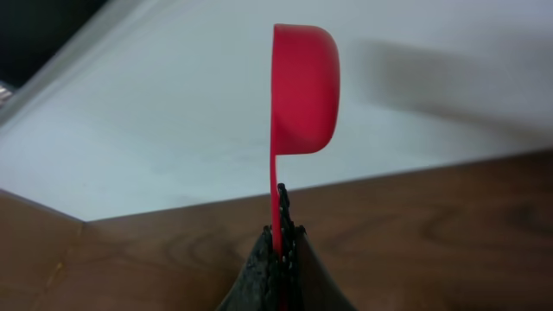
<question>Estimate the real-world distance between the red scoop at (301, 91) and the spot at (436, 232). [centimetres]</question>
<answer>about 33.0 cm</answer>
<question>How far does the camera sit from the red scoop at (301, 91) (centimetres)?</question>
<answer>about 10.6 cm</answer>
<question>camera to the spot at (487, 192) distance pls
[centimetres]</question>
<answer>about 33.9 cm</answer>
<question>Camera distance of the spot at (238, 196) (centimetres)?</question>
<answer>about 57.5 cm</answer>
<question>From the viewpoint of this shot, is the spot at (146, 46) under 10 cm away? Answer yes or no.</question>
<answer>no</answer>
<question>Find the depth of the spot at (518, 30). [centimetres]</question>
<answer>about 22.4 cm</answer>
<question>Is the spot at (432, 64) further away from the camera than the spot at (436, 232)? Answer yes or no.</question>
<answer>no</answer>
